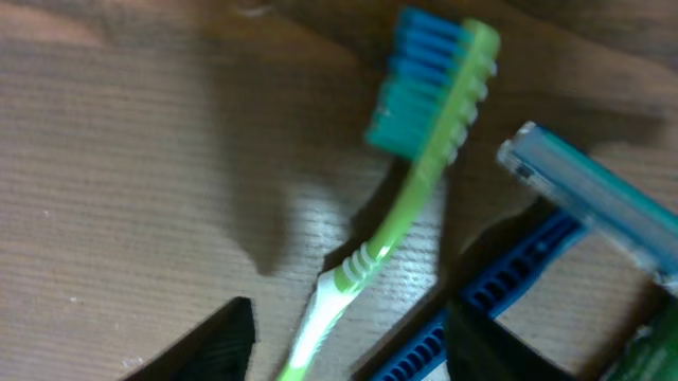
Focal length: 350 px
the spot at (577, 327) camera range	10 cm
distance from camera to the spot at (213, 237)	10 cm
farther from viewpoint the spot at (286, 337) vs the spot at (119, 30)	the spot at (286, 337)
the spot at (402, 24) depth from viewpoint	7 cm
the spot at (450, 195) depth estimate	9 cm
